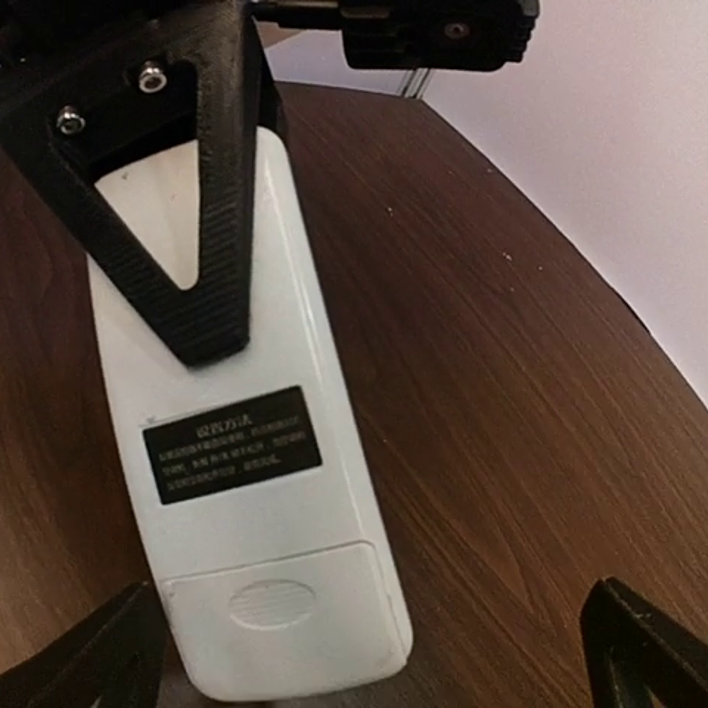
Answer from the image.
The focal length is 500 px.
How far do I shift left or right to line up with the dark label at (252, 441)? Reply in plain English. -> Roughly 1.0 inches to the left for the dark label at (252, 441).
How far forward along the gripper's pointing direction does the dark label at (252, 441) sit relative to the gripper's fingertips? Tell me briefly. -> About 0.8 inches along the axis.
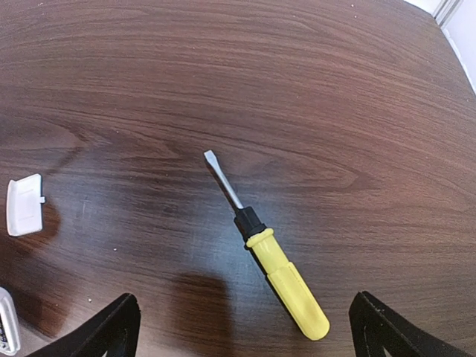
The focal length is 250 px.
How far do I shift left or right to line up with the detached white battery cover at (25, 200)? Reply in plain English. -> Roughly 7.1 inches to the left for the detached white battery cover at (25, 200).
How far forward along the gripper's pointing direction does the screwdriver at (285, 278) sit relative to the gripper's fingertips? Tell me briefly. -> About 1.7 inches along the axis.
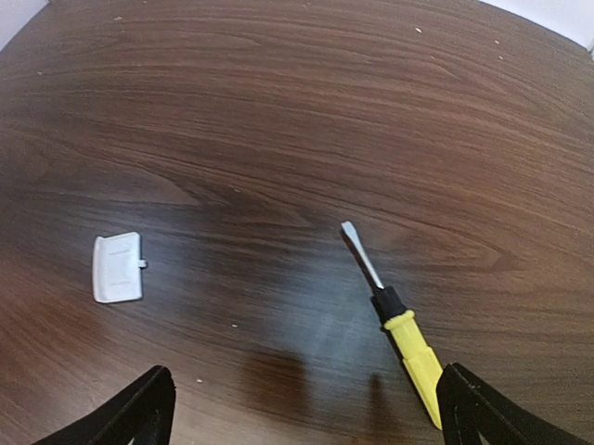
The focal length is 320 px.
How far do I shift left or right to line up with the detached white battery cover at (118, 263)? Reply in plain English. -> Roughly 5.2 inches to the left for the detached white battery cover at (118, 263).
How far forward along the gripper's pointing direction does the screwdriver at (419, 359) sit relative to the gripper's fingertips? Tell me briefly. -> About 2.0 inches along the axis.
